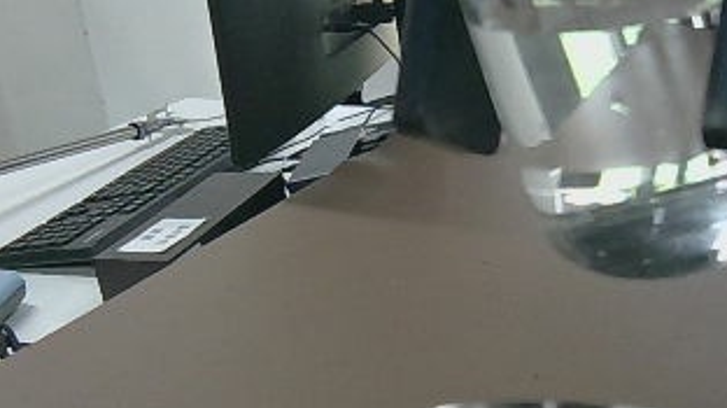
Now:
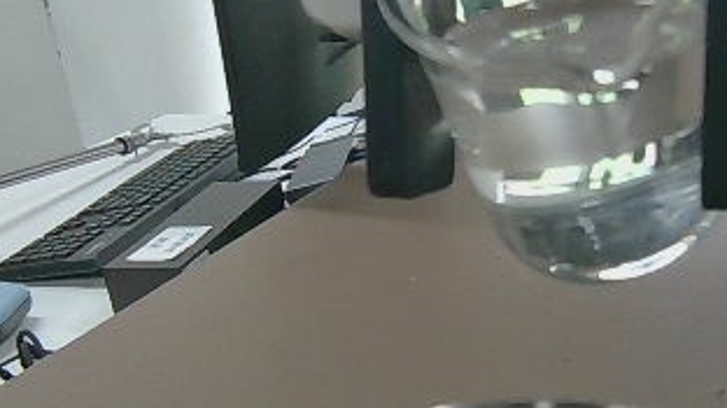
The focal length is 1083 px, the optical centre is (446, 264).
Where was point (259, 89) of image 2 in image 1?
[255, 83]
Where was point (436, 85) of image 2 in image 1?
moved
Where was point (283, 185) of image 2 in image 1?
[285, 176]
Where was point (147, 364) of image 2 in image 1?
[115, 364]
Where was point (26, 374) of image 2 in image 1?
out of view
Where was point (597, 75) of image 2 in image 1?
moved
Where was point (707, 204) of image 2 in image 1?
moved
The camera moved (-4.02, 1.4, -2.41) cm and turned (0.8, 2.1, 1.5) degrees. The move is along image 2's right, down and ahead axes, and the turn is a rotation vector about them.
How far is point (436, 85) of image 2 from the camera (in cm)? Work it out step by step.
Same point in image 1: it moved, so can't triangulate
Estimated depth ≈ 18.4 cm
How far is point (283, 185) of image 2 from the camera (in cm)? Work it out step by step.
Same point in image 1: (285, 176)
Lens distortion: small
With the camera's turn undone = (285, 176) rotated by (-0.8, -2.1, -1.5) degrees = (242, 195)
Disparity in x = 242 - 283 = -41 px
Pixels from centre = 242 - 446 = -204 px
Depth = (focal length * move right - pixels from centre * move ahead) / disparity = (1083 * (-4.02) - (-204) * (-2.41)) / (-41) = (-4353.66 - 491.64) / (-41) = -4845.3 / (-41) = 118.2 cm
